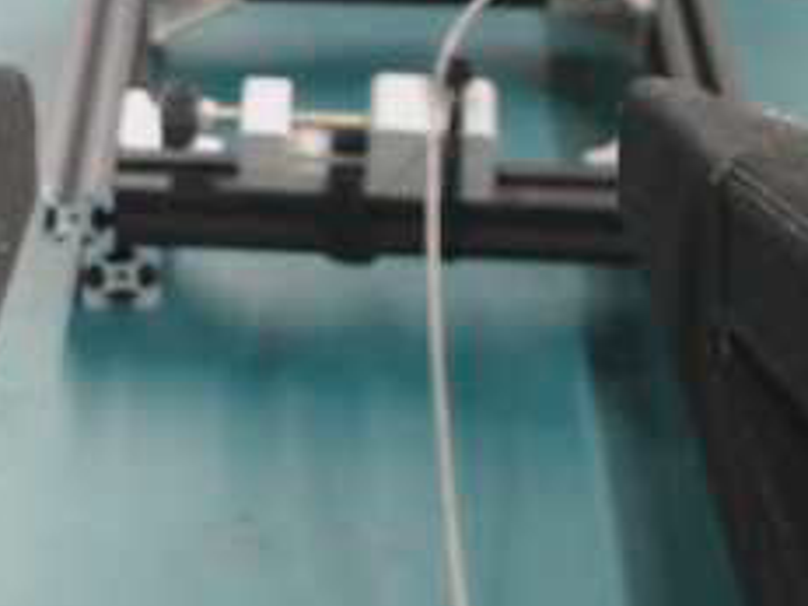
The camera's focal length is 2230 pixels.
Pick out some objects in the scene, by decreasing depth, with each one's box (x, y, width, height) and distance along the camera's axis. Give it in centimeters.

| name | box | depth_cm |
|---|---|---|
| white clamp block | [115, 88, 49, 66] | 59.7 |
| white clamp block | [238, 77, 63, 116] | 59.1 |
| white clamp block | [367, 74, 133, 129] | 58.4 |

